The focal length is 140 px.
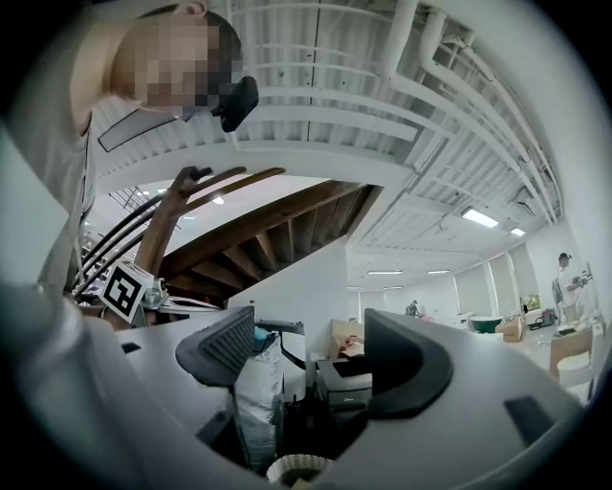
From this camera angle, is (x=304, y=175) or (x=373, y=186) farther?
(x=373, y=186)

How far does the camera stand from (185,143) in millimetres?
1010

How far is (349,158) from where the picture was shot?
1028 mm

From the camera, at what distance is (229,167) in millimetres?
1140

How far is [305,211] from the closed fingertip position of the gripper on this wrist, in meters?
1.034

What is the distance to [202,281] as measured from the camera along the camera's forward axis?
130.5 cm

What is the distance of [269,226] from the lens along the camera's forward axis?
3.307 ft

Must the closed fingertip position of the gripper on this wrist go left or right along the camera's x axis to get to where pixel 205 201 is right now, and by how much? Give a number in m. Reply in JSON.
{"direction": "left", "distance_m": 0.799}

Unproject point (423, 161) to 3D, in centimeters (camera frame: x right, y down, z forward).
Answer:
(108.1, -75.9, 102.7)

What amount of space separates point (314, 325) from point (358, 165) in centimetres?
201.5

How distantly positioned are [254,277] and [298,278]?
0.644m

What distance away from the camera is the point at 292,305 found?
1941 millimetres

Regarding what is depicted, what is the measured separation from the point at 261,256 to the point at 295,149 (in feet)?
3.517

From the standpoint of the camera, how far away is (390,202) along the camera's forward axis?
4.766ft

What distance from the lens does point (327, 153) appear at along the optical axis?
1.008 m

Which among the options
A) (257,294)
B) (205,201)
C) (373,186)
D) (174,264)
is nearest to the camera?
(174,264)

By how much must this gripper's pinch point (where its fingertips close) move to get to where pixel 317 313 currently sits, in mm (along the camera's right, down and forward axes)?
(165, 964, 1850)

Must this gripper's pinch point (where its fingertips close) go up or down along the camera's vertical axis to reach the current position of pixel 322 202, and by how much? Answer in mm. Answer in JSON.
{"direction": "up", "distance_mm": 376}

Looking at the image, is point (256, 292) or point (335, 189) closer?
point (335, 189)

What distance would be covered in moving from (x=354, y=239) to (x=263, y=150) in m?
1.842

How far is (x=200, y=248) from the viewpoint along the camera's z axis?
2.905 feet

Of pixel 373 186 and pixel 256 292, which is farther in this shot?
pixel 256 292

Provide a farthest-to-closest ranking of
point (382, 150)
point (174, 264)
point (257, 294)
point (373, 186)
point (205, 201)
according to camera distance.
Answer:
1. point (257, 294)
2. point (373, 186)
3. point (382, 150)
4. point (205, 201)
5. point (174, 264)

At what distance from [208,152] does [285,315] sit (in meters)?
2.093

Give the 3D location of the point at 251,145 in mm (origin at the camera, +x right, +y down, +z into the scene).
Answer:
(-467, -822, 1054)

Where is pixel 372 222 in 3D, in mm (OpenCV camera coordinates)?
(880, -272, 1838)

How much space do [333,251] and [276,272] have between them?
3.165ft
